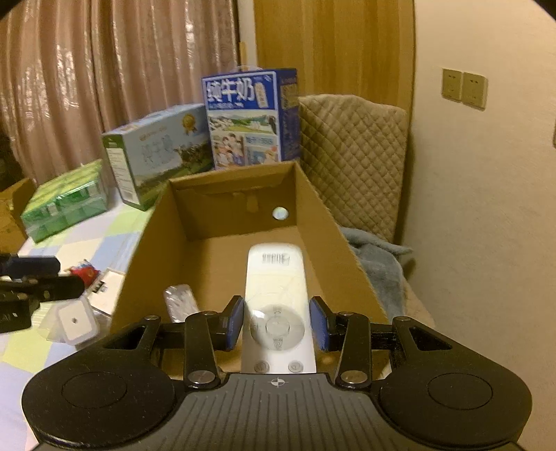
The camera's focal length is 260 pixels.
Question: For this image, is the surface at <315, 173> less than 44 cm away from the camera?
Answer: No

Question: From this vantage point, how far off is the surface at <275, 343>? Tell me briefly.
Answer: It's 11.8 cm away.

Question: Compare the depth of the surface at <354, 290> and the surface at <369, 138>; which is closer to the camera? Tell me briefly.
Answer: The surface at <354, 290> is the nearer one.

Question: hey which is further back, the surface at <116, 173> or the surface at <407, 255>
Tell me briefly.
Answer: It would be the surface at <407, 255>.

